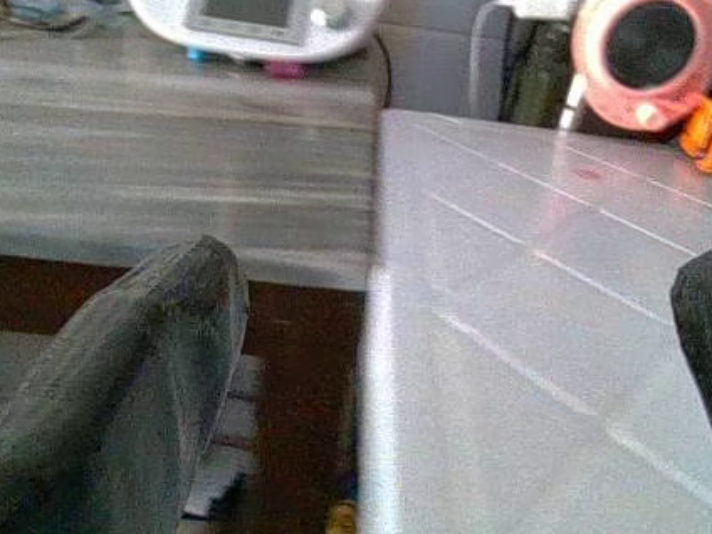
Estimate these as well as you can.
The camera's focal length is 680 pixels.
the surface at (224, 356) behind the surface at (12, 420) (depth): 3.1 cm
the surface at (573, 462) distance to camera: 25.5 cm
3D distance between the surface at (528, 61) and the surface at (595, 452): 66.4 cm
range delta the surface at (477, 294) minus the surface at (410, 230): -6.0 cm
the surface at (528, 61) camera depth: 82.5 cm
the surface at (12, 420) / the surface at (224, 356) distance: 3.3 cm
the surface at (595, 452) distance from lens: 26.1 cm
